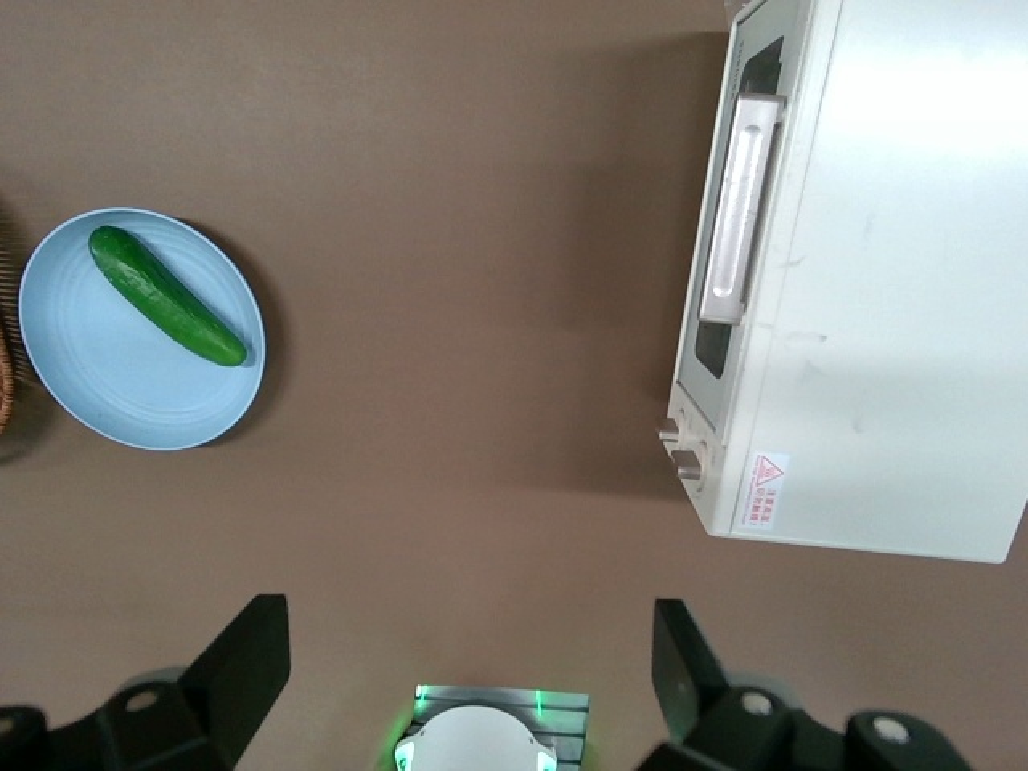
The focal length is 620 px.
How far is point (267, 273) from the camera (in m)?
0.57
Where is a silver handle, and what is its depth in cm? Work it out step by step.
Location: (758, 111)
Edges: (717, 321), (761, 96)
Apparent span = sqrt((761 - 717)^2 + (321 - 96)^2) = 229 px
Actual span: about 13.2 cm
Distance = focal length * actual span / apparent span = 620 * 13.2 / 229 = 35.7 cm
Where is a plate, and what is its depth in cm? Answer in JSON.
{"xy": [145, 392], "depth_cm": 60.1}
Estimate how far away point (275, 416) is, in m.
0.61
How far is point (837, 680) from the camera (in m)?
0.70
